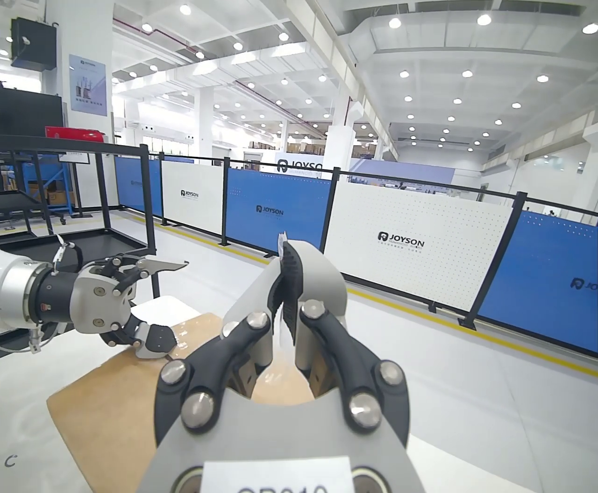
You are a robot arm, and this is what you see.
### depth from camera for the surface at 91,105
Use m. Reply in plain English.
Depth: 2.66 m.

### Let me know the depth of the surface at 161,406. Use m. Reply in plain English.
Somewhere near 0.06 m.

### which is deeper the surface at 234,208 or the surface at 457,447
Reply in plain English.
The surface at 234,208 lies farther out.

### How far into the scene is the surface at 72,39, counting from the camera, in m? Reply in plain English.
2.28 m.

### How far from the camera would you say the surface at 282,217 is, in m? Reply in plain English.
Maybe 2.42 m.

### Work out how far the surface at 286,146 is from the camera's viewpoint. Use m. Reply in plain English.
Around 6.12 m.

### Estimate the real-world distance between the surface at 457,447 and the surface at 282,217. Use m. Reply in plain English.
The distance is about 2.08 m.

